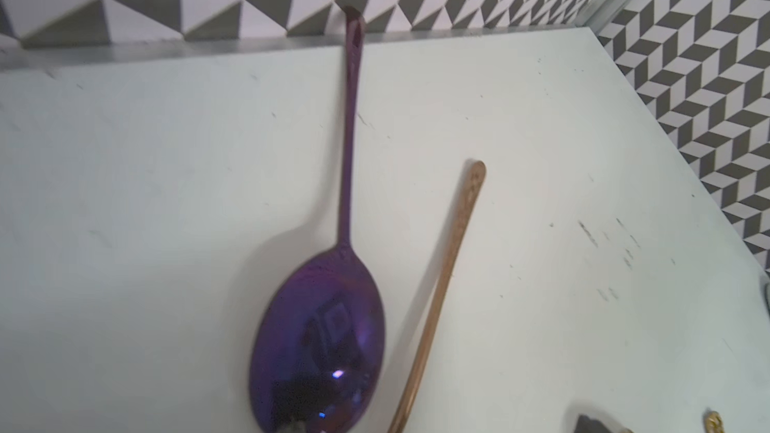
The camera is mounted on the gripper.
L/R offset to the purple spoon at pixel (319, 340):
left by 3.4 centimeters
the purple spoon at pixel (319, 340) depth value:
11.3 centimeters
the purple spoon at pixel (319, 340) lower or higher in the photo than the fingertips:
higher
